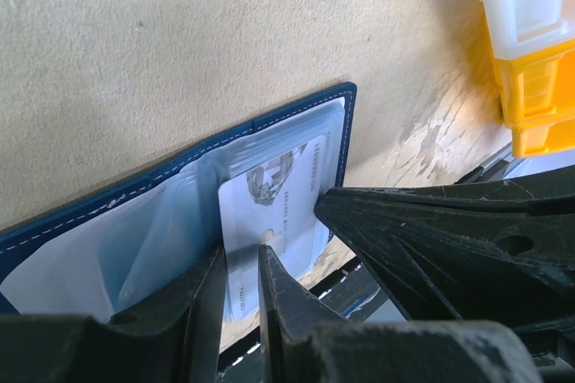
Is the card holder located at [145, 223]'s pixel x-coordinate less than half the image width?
yes
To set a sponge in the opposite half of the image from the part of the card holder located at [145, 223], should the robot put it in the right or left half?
right
